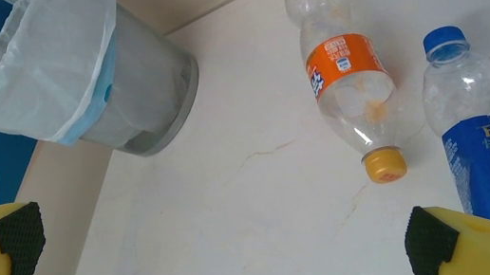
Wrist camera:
1. Which one, the white bag liner or the orange-label bottle at (347, 54), is closer to the gripper's fingertips?
orange-label bottle
2. To drag the blue-labelled bottle at (471, 101) across to the orange-label bottle at (347, 54), does it go up or down in the image?
up
3. in this photo, which way does the blue-labelled bottle at (471, 101) have to slide to end up at the white bag liner: right or left?
left
